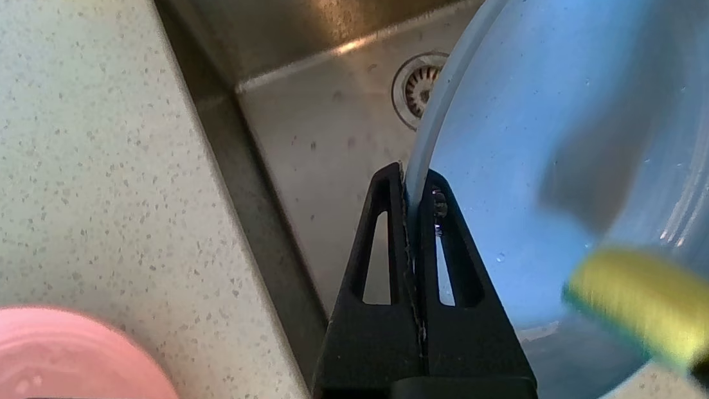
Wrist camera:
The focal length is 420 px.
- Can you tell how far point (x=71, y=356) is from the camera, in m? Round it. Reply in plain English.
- From the viewpoint of this photo, point (x=71, y=356) is 0.24 m away.
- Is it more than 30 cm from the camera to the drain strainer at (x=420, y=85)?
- Yes
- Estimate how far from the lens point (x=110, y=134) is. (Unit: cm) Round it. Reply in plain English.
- The depth of point (x=110, y=134) is 28 cm.
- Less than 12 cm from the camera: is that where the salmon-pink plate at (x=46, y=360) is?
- No
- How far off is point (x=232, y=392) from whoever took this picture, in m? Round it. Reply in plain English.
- The distance between the lens and point (x=232, y=392) is 0.25 m.
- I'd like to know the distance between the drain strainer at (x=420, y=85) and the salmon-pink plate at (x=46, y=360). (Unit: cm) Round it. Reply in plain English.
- The Euclidean distance from the drain strainer at (x=420, y=85) to the salmon-pink plate at (x=46, y=360) measures 46 cm.
